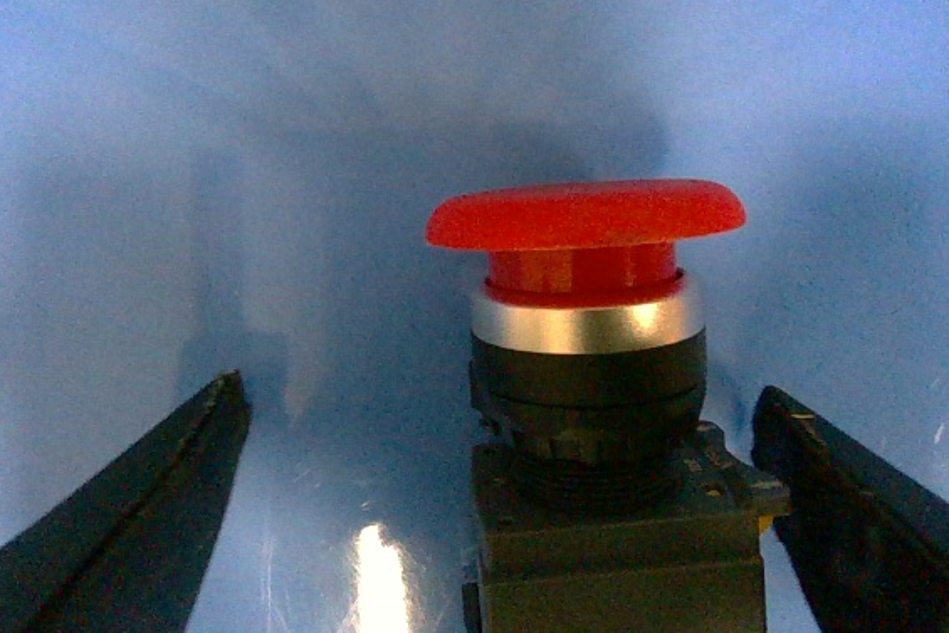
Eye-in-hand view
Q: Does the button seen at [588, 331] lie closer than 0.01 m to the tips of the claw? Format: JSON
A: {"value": false}
